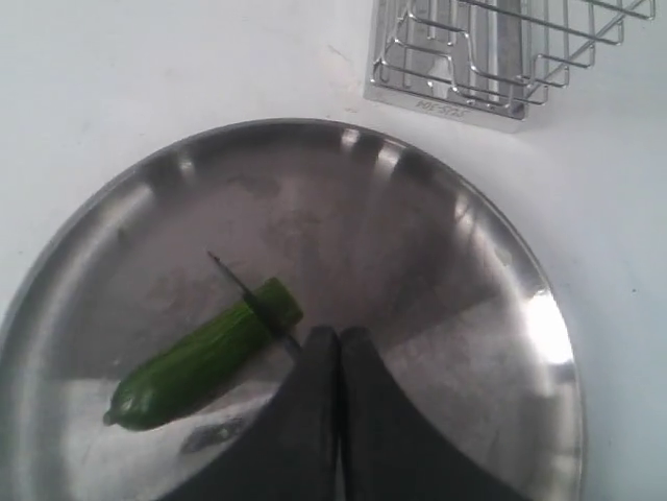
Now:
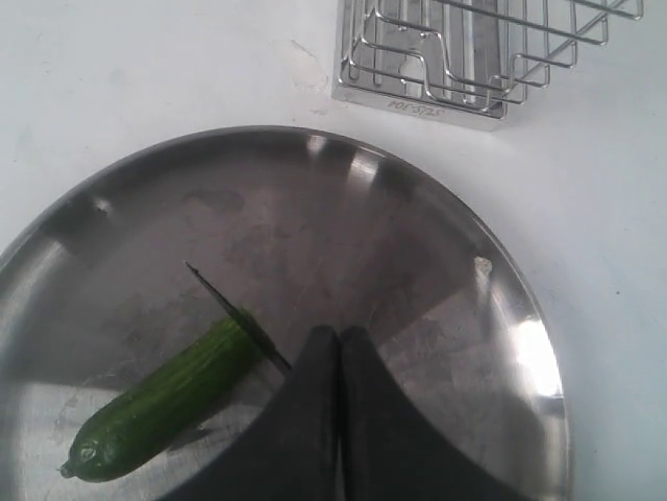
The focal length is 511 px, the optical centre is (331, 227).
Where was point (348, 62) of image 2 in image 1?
[381, 62]
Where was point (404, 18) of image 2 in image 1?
[434, 18]
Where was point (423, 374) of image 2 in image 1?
[443, 356]
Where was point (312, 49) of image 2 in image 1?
[344, 50]
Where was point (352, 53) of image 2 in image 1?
[385, 54]
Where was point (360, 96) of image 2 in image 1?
[389, 96]
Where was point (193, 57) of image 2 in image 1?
[234, 55]
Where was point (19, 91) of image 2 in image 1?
[77, 81]
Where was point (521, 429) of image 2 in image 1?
[536, 413]
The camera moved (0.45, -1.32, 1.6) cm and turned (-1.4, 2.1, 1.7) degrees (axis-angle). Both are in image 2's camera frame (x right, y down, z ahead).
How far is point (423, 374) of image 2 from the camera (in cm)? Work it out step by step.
Match in image 1: (443, 356)
Lens distortion: small
With the camera's turn undone = (443, 356) rotated by (1.4, -2.1, -1.7) degrees = (426, 339)
Disparity in y = 339 - 374 = -35 px
Pixels from centre = 339 - 227 = 112 px
Depth = (focal length × move down - pixels from centre × move ahead) / disparity = (511 × (-1.32) - 112 × 1.6) / (-35) = (-674.52 - 179.2) / (-35) = -853.72 / (-35) = 24.4 cm
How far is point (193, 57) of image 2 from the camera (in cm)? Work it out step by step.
Match in image 1: (234, 55)
Lens distortion: small
With the camera's turn undone = (234, 55) rotated by (1.4, -2.1, -1.7) degrees = (208, 43)
Disparity in x = 208 - 193 = 15 px
Pixels from centre = 208 - 331 = -123 px
Depth = (focal length × move right - pixels from centre × move ahead) / disparity = (511 × 0.45 - (-123) × 1.6) / 15 = (229.95 - (-196.8)) / 15 = 426.75 / 15 = 28.4 cm
